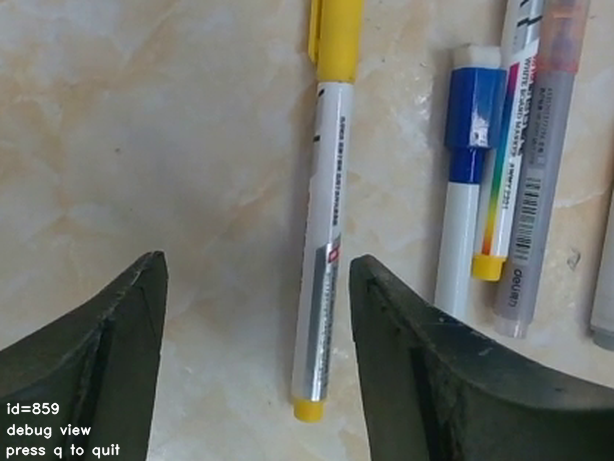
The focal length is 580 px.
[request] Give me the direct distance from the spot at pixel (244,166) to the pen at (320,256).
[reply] 0.035 m
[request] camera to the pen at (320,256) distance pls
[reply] 0.167 m
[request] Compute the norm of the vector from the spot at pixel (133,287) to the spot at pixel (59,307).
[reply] 0.064 m
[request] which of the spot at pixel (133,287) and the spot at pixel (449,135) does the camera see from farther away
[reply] The spot at pixel (449,135)
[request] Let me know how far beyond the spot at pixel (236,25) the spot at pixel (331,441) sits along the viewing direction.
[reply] 0.025 m
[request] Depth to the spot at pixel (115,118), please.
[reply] 0.160 m
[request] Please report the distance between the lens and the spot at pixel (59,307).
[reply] 0.166 m
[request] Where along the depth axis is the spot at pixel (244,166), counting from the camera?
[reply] 0.169 m
